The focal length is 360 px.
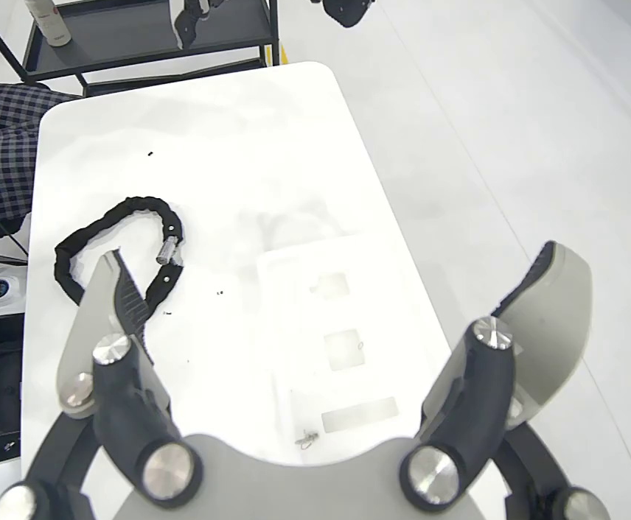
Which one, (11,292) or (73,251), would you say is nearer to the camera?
(73,251)

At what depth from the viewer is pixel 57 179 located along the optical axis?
0.589 meters

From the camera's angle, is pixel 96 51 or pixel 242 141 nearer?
pixel 242 141

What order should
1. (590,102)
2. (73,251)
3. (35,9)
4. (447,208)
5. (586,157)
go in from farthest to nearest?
(590,102) → (586,157) → (447,208) → (35,9) → (73,251)

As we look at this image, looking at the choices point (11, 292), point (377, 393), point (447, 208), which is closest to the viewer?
point (377, 393)

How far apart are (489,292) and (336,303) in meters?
0.898

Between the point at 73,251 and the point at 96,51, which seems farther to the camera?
the point at 96,51

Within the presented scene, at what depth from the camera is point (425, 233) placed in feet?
4.222

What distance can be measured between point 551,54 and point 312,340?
6.808 feet

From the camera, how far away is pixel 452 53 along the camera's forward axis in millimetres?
1659

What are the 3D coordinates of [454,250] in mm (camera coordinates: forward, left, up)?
(1263, -487, 32)

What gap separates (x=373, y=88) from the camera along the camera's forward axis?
1.551 metres

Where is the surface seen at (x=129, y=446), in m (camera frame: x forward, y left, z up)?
(0.068, 0.036, -0.036)

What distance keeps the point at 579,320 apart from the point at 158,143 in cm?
69.3

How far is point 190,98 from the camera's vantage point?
671 mm

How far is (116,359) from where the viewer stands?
0.084 metres

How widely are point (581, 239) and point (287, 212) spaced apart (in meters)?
1.262

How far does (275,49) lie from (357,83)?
1.987 feet

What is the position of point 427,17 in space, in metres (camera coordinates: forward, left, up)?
(1.759, -0.593, 1.296)

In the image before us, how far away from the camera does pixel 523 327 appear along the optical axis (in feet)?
0.250

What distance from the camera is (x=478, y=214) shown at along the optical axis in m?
1.320

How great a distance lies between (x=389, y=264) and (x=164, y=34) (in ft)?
3.447

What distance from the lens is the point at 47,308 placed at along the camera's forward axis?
51.4cm
